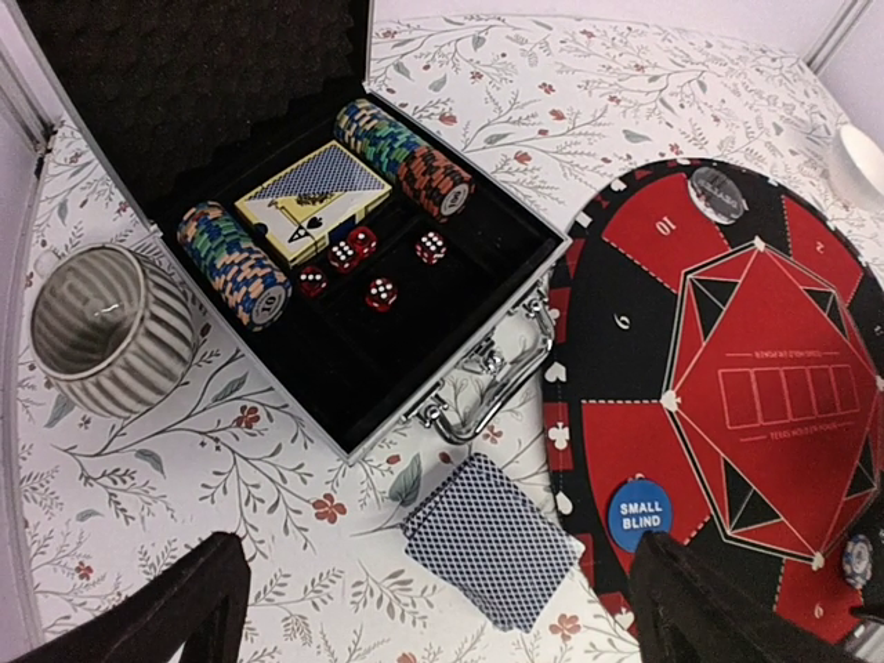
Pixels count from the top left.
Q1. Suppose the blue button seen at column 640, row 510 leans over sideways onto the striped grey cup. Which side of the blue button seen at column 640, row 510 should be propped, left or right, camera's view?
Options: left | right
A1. left

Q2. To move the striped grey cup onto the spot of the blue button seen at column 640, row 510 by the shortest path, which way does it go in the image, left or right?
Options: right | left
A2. right

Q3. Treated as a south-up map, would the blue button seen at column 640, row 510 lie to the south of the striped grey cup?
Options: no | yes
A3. no

